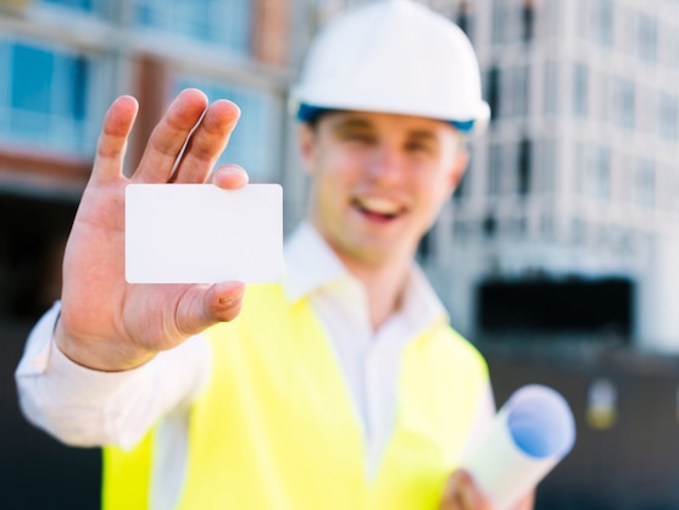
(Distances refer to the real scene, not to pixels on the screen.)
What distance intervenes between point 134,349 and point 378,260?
33.1 inches

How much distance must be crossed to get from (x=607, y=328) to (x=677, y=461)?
5.42 meters

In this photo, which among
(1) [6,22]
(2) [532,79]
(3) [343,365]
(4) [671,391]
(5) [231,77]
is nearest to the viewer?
(3) [343,365]

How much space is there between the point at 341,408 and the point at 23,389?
24.7 inches

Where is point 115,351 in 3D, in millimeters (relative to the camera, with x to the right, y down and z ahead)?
(-354, 153, 1449)

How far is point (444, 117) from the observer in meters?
2.09

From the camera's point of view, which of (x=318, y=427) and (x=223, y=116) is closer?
(x=223, y=116)

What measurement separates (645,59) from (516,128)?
7.95 meters

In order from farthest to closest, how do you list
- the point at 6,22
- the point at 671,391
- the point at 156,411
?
the point at 6,22, the point at 671,391, the point at 156,411

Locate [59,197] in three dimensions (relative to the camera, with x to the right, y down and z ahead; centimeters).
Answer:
(-545, -113, 1782)

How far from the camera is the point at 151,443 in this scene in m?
1.84

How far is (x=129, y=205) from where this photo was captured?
1.30 meters

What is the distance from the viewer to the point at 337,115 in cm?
213

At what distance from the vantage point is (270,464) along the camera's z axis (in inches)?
69.7

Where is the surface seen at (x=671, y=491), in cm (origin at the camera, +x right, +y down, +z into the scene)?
(279, 198, 774)

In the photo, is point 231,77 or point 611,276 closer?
point 611,276

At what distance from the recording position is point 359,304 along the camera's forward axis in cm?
209

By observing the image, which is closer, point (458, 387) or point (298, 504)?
point (298, 504)

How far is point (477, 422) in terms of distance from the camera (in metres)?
2.24

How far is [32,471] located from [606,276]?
30.9ft

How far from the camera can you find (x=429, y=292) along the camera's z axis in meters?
2.30

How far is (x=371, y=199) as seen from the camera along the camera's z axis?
2.07 m

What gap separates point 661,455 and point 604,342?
4.51m
